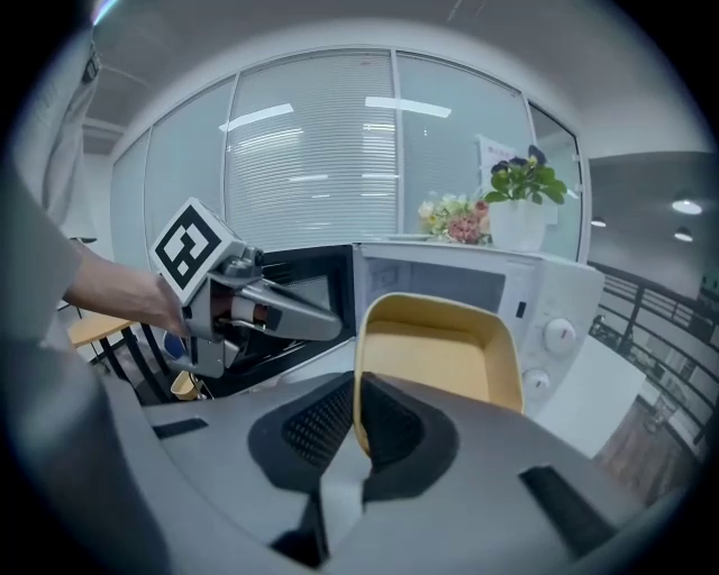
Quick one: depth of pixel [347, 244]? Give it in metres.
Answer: 0.354 metres
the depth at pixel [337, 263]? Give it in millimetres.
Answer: 353 millimetres
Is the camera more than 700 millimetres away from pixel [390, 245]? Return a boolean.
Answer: False
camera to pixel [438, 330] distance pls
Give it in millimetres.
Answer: 163 millimetres
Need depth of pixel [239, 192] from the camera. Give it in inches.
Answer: 32.0 inches
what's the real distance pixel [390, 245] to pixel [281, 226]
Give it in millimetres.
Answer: 826 millimetres
